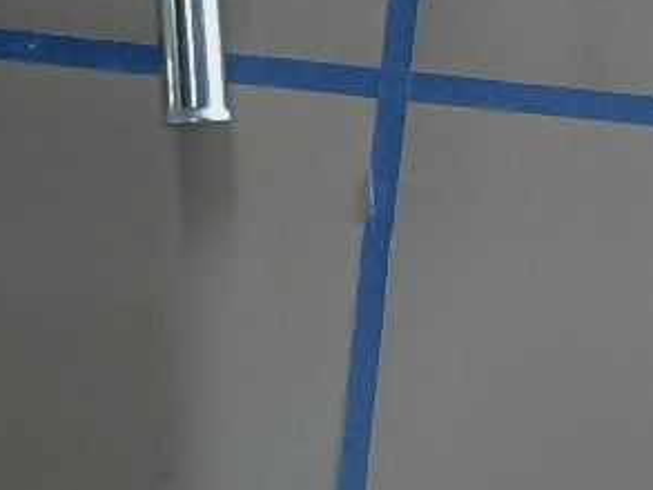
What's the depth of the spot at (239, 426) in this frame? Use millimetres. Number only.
353

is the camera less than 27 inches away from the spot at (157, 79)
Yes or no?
Yes.

